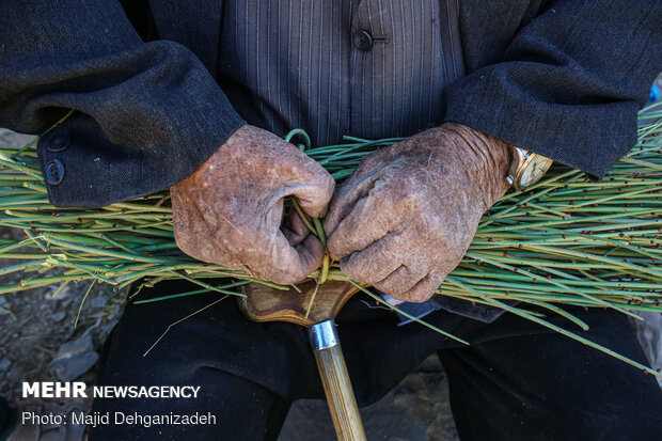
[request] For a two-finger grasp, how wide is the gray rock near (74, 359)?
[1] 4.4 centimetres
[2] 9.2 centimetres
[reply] [1]
